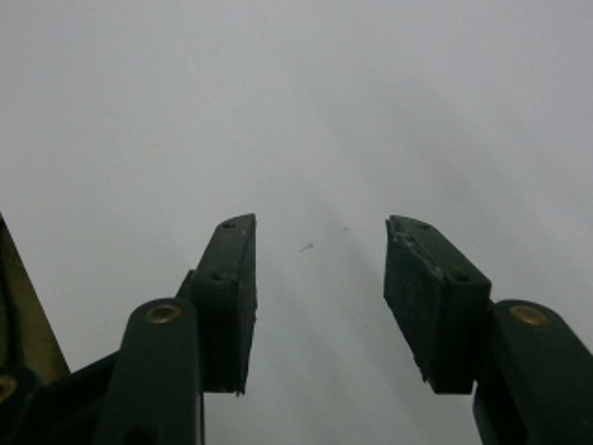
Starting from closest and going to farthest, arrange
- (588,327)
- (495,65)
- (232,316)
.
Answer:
1. (232,316)
2. (588,327)
3. (495,65)

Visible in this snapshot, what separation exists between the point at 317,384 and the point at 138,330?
0.116 meters

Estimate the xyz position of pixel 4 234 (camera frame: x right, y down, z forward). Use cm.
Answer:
(-16.5, 0.7, 22.2)

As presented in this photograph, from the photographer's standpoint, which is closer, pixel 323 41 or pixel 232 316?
pixel 232 316

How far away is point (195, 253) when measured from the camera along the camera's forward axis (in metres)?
0.182

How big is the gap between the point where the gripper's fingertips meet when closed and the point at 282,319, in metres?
0.070

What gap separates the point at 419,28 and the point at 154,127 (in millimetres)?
139

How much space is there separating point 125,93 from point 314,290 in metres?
0.138

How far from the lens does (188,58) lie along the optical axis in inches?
8.10

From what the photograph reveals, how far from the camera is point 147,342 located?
0.206 ft

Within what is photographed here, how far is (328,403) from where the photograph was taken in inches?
6.42

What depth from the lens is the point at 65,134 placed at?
20.2 centimetres

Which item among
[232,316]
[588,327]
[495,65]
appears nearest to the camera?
[232,316]

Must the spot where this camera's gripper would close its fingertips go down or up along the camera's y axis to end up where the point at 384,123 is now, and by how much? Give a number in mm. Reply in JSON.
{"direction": "up", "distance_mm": 53}

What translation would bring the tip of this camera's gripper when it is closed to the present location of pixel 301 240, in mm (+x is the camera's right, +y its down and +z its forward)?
(-5, 1, 66)

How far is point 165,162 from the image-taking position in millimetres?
194

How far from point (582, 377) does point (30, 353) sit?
0.252 metres

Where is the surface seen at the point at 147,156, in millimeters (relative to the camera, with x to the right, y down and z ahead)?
(-73, -32, 195)

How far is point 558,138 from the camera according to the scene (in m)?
0.179

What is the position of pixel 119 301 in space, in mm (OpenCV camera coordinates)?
(-80, 36, 181)

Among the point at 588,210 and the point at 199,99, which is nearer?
the point at 588,210

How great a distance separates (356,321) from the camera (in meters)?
0.169

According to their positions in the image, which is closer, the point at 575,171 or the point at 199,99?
the point at 575,171

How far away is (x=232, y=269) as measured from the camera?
78 millimetres

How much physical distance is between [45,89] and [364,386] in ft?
0.708

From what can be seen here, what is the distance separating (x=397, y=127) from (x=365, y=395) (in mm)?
118

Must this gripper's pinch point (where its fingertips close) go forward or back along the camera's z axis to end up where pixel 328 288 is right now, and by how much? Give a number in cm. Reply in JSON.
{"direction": "forward", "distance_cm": 6.1}
